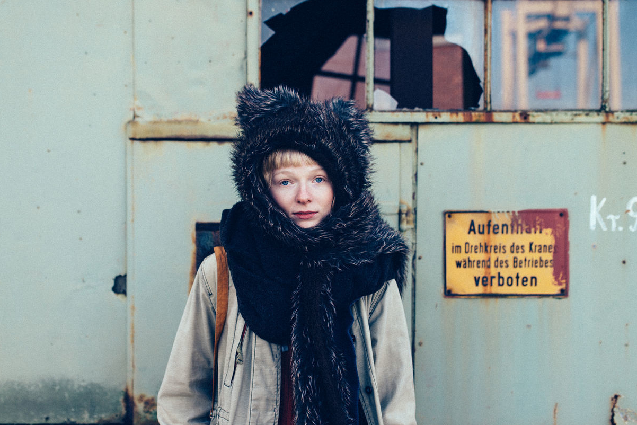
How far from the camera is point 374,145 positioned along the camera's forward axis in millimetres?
2145

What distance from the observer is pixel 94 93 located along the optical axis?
214 cm

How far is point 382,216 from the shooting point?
7.02ft

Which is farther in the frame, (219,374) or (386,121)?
(386,121)

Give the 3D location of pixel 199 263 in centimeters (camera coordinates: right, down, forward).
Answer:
(-59, 25, 213)

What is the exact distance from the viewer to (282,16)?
7.16ft

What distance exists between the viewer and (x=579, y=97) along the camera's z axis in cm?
220

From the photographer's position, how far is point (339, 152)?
57.2 inches

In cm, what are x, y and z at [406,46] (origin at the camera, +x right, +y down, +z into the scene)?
(45, -84, 221)

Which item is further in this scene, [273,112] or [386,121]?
[386,121]

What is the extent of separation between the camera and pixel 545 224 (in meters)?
2.14

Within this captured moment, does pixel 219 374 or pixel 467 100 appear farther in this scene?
pixel 467 100

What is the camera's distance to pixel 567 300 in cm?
215

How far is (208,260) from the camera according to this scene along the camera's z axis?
145cm

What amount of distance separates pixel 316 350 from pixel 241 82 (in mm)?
1404

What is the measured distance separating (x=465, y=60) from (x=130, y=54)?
1680mm

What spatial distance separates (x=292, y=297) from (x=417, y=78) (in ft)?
4.57

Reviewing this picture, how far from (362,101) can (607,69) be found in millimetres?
1225

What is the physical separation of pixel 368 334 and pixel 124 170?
1479 millimetres

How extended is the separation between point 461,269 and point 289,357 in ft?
3.70

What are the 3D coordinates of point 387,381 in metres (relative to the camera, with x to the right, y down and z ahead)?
(0.22, 0.55, 1.39)
